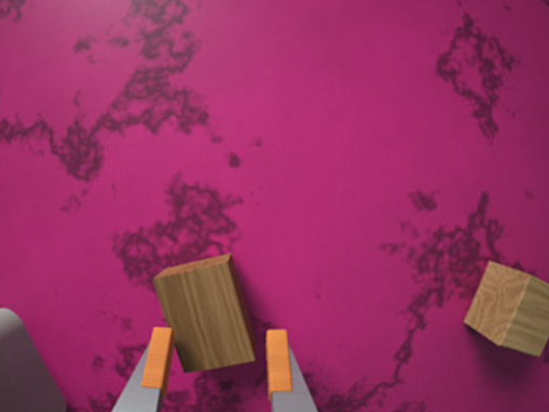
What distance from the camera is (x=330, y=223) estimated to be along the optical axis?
0.159 meters

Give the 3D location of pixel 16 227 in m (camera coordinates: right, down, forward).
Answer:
(-0.140, 0.012, 0.153)

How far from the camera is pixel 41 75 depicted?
0.150m

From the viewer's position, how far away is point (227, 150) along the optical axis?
15.6 centimetres

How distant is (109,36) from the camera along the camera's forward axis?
0.150 meters

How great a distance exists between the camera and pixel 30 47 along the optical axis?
0.148 metres

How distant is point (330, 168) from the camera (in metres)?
0.158

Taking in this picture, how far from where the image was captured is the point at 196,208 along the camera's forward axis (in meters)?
0.157

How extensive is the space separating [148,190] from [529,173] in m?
0.205

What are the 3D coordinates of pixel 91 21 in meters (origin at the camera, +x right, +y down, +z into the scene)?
(-0.095, -0.099, 0.149)

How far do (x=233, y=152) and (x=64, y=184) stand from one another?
0.088m

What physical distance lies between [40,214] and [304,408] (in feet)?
0.508

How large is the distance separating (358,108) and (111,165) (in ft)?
0.396

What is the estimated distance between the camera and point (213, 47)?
0.153 metres
